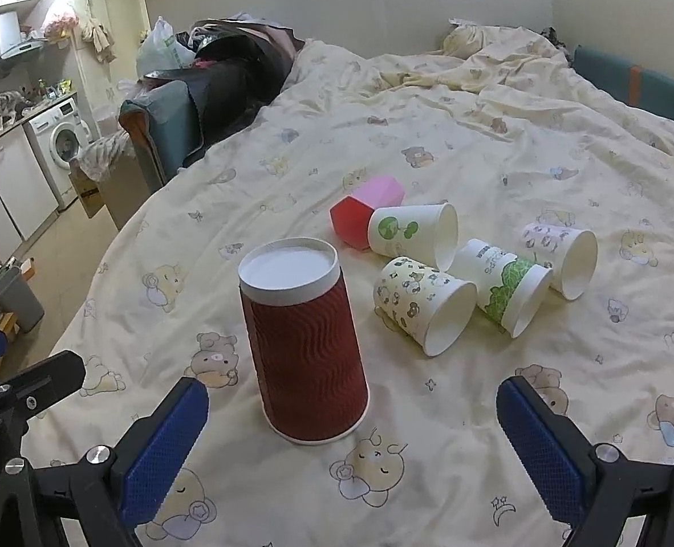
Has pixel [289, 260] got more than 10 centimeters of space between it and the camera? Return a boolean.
true
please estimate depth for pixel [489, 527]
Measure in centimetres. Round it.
16 centimeters
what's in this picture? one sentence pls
A gripper's two blue-padded fingers face several paper cups and a pink and red faceted object on a cream bed cover with cartoon animals.
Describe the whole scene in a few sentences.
A rumpled cream cover with cartoon animal prints fills most of the view, with a dark red ribbed cup upside down on it, four printed paper cups on their sides and a pink and red faceted object. Black gripper fingers with blue pads come in from the bottom corners. At the back left there are piled clothes and bags, with a front-loading washing machine beyond them.
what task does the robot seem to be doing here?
Probably picking up a cup
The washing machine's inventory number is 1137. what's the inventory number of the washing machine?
The washing machine's inventory number is 1137.
